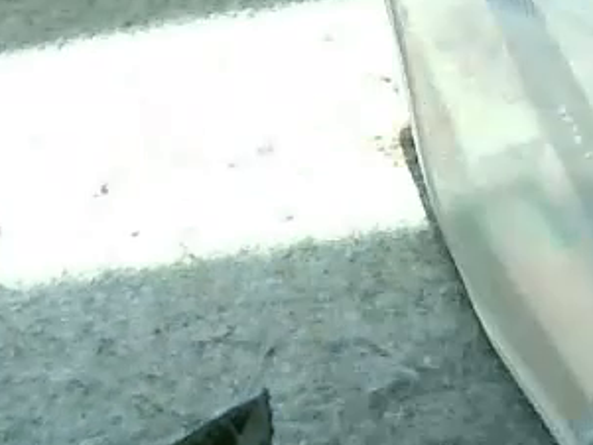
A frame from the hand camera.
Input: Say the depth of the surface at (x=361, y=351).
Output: The surface at (x=361, y=351) sits about 25.4 centimetres away.
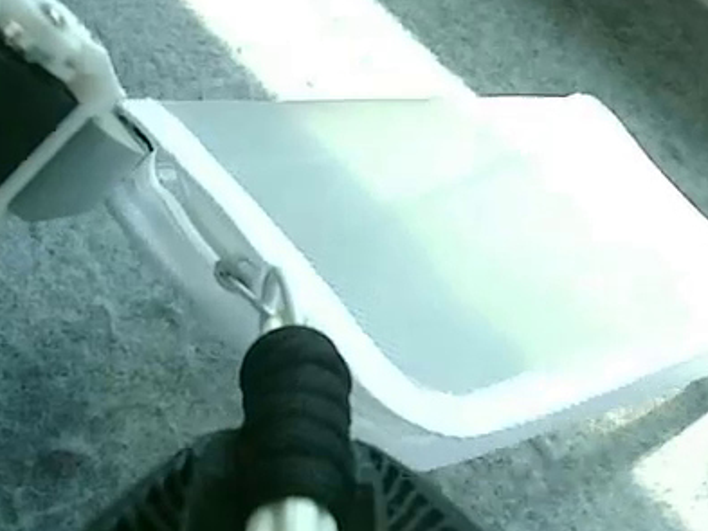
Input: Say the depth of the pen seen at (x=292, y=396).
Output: The pen seen at (x=292, y=396) sits about 12.0 centimetres away.
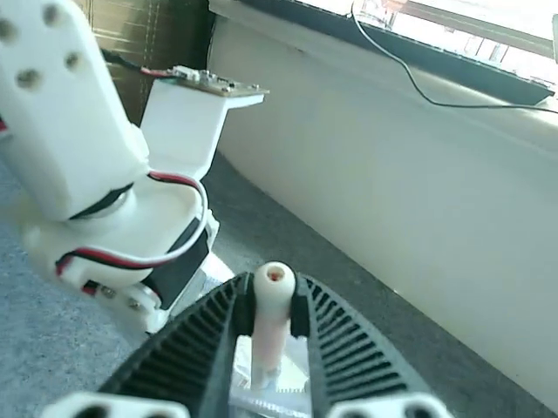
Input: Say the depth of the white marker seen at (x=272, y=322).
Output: The white marker seen at (x=272, y=322) sits about 12.3 centimetres away.
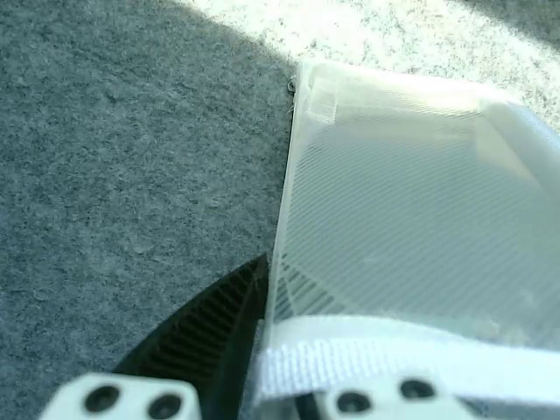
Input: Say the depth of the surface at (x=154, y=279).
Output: The surface at (x=154, y=279) sits about 25.6 centimetres away.
